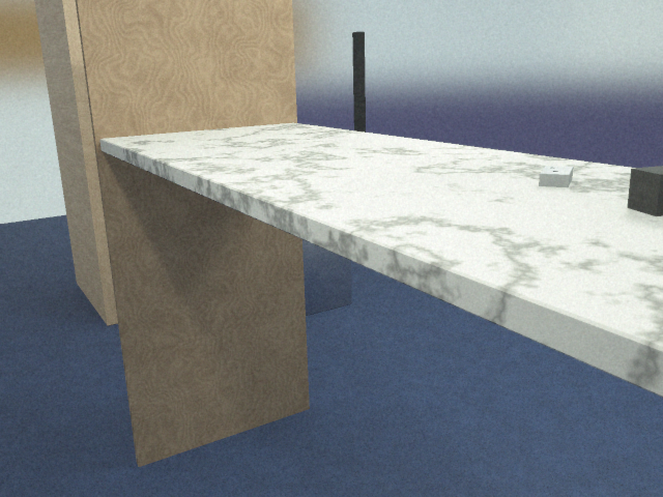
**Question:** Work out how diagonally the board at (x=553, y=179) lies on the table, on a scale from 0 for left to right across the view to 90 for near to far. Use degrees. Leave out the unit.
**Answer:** 66

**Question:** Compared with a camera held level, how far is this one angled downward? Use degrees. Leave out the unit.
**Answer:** 16

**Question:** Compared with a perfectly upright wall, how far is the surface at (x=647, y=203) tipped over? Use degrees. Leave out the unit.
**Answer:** 0

